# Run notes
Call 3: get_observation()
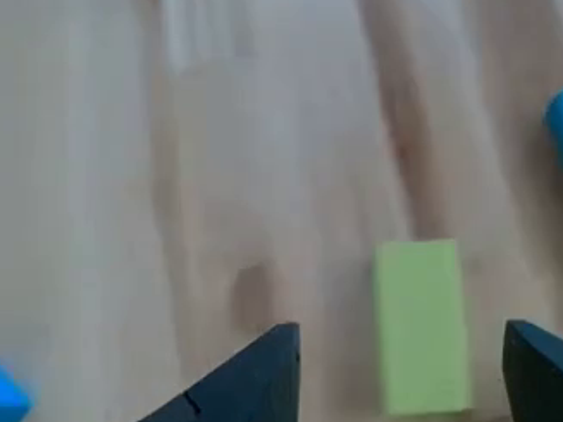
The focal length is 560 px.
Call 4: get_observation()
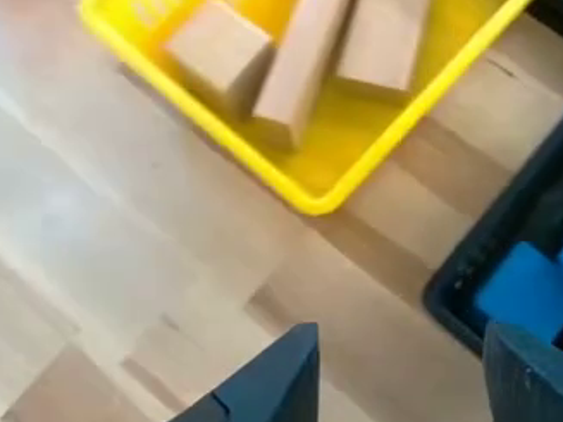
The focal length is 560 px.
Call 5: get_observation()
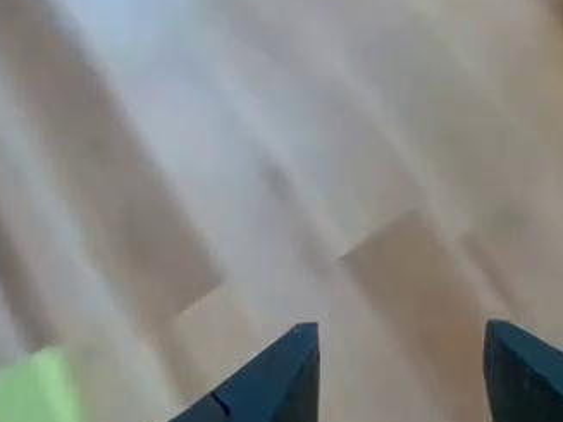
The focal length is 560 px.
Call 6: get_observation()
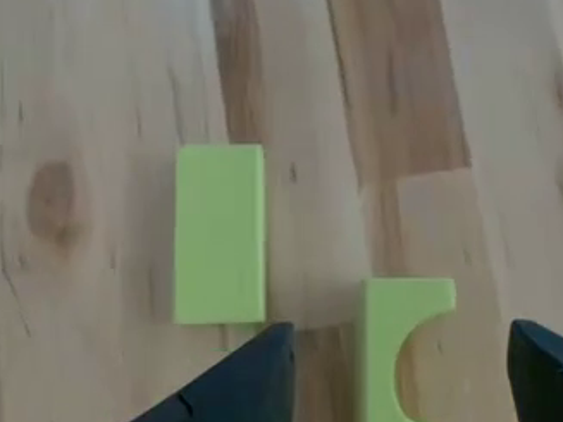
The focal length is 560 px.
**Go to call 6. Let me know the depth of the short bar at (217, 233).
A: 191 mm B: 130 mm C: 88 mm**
A

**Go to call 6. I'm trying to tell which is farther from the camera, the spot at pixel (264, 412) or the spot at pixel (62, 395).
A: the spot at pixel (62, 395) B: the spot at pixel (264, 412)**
A

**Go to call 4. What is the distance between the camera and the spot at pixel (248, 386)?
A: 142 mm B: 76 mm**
B

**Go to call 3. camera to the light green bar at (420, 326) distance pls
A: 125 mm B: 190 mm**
B

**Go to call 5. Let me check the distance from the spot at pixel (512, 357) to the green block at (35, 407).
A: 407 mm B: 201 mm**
B

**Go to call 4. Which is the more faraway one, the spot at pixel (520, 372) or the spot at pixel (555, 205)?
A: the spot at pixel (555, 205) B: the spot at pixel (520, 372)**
A

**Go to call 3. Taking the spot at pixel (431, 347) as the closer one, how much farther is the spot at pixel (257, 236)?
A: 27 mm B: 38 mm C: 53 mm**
B

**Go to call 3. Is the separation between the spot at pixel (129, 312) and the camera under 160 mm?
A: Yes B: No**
B

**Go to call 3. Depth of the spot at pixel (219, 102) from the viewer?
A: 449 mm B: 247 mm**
B

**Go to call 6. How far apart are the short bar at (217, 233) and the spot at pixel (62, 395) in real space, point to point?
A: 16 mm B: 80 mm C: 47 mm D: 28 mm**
B

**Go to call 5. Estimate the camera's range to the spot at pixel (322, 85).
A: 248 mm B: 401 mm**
A

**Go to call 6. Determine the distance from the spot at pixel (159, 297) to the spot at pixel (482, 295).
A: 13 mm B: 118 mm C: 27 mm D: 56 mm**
B

